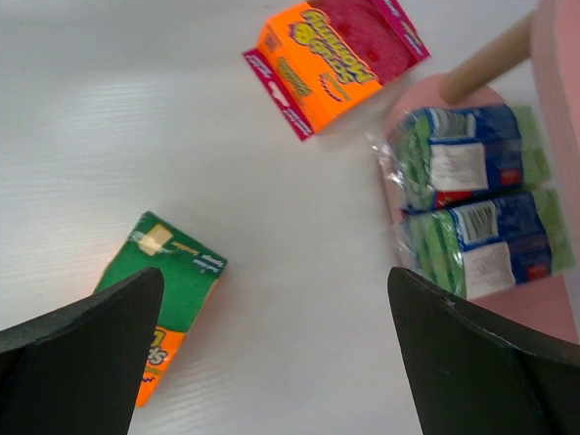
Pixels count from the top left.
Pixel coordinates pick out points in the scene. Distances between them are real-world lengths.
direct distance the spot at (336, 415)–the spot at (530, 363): 31 centimeters
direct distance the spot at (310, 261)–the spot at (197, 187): 12 centimeters
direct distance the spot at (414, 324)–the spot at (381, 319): 25 centimeters
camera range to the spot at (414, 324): 12 centimeters
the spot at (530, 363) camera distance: 7 centimeters
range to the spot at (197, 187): 33 centimeters
